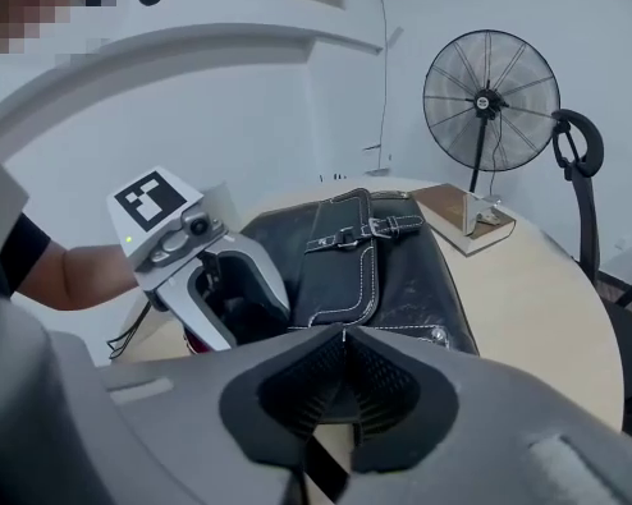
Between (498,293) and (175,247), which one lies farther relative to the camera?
(498,293)

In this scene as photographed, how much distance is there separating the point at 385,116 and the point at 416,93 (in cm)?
30.2

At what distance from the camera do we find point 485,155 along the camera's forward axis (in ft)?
2.592

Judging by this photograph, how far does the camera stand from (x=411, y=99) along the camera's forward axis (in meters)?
1.033

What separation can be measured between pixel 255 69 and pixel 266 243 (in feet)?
3.393

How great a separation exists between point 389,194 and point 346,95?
123.6 centimetres

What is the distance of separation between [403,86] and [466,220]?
139.4 cm

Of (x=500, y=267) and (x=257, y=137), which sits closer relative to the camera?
(x=500, y=267)

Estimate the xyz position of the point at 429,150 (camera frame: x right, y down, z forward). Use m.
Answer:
(0.833, -0.762, 1.162)

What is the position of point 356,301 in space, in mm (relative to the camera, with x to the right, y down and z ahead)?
(31, 39, 149)

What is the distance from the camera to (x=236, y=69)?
26.64 inches

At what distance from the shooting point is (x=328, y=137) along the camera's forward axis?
116.5cm

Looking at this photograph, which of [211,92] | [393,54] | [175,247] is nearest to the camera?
[175,247]

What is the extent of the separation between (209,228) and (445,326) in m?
0.220

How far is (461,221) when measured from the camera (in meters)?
0.311

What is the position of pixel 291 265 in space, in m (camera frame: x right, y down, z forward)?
(-0.029, 0.015, 0.225)

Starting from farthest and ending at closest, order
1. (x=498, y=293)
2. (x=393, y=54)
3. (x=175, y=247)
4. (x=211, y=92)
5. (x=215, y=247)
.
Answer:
(x=393, y=54) → (x=211, y=92) → (x=498, y=293) → (x=215, y=247) → (x=175, y=247)

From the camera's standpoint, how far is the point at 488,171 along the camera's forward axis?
2.932 ft

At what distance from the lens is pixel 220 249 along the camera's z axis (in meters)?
0.188

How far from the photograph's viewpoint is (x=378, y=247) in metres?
0.186

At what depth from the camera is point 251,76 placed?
28.88 inches

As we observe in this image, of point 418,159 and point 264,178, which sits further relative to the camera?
point 418,159

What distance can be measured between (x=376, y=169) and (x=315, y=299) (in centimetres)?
160.2
